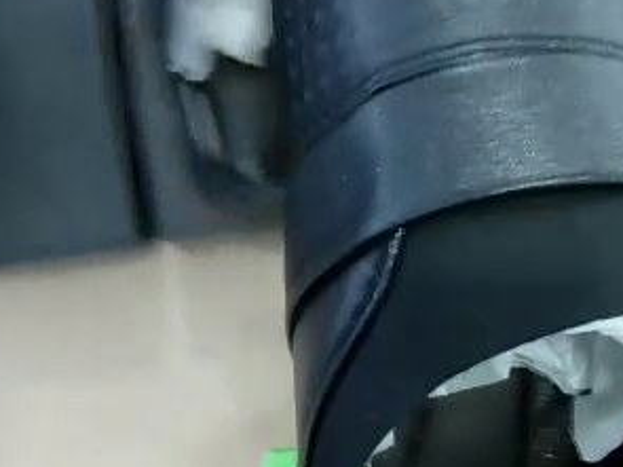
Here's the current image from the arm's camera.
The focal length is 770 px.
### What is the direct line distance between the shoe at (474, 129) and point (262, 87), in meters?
0.296 meters.

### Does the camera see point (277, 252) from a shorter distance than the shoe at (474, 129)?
No.

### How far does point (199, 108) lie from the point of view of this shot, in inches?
14.9 inches.

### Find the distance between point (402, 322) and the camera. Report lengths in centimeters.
9.8 centimeters.

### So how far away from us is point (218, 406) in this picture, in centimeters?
45.9 centimeters.

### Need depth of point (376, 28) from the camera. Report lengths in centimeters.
10.9 centimeters.

